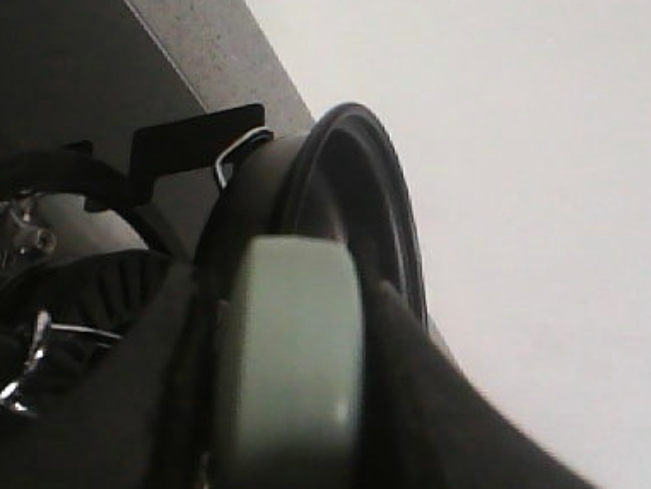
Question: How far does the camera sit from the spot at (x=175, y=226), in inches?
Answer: Somewhere near 13.3 inches.

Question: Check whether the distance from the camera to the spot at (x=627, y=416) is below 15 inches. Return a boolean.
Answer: false

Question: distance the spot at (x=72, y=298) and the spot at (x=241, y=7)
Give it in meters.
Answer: 0.267 meters or so.

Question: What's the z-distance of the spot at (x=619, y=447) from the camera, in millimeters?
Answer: That's 973 millimeters.

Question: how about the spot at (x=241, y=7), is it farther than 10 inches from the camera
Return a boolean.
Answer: true

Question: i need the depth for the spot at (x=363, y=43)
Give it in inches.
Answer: It's about 18.8 inches away.

